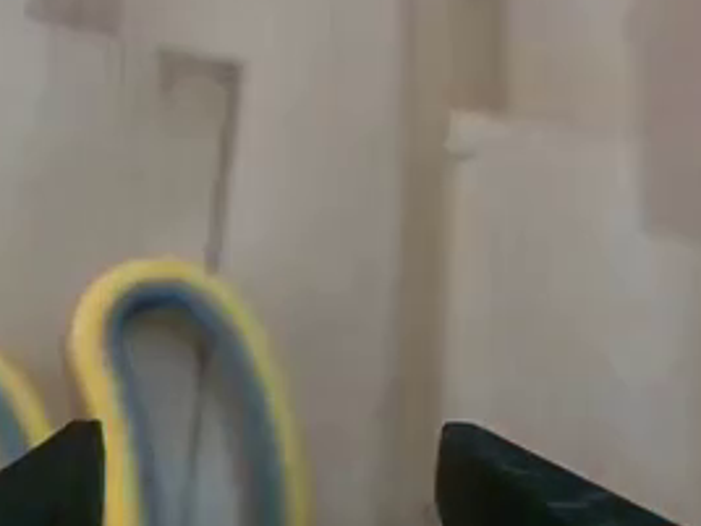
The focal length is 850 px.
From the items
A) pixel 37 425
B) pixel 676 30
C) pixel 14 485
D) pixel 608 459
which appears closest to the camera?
pixel 14 485

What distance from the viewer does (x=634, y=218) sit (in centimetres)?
16.8

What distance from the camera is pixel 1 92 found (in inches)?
5.25

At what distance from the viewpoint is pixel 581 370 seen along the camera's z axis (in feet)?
0.507

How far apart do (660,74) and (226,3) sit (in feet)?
0.284

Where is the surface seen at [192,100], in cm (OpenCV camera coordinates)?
(-2.7, -2.8, 14.4)

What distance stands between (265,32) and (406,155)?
0.033 metres

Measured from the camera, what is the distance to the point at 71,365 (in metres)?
0.122

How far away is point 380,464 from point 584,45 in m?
0.092

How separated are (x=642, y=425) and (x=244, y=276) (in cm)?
7.4

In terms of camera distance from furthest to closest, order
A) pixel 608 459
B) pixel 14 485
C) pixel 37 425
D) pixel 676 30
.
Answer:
pixel 676 30 > pixel 608 459 > pixel 37 425 > pixel 14 485

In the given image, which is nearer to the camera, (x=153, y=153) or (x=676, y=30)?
(x=153, y=153)

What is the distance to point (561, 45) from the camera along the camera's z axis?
0.570ft

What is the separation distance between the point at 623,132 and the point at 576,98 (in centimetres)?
1.1

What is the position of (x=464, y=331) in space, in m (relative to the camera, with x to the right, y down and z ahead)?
(0.018, 0.012, 0.149)

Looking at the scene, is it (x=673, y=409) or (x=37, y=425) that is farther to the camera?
(x=673, y=409)

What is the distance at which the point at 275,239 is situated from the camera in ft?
0.467

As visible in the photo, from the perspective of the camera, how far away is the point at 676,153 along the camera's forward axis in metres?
0.175

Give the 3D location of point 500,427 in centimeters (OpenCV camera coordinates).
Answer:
(2.4, 2.7, 14.6)

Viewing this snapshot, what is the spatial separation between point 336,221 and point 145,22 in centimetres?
4.8

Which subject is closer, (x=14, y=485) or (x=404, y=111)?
(x=14, y=485)

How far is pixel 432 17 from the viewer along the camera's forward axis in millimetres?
166

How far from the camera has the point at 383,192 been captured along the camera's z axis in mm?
152
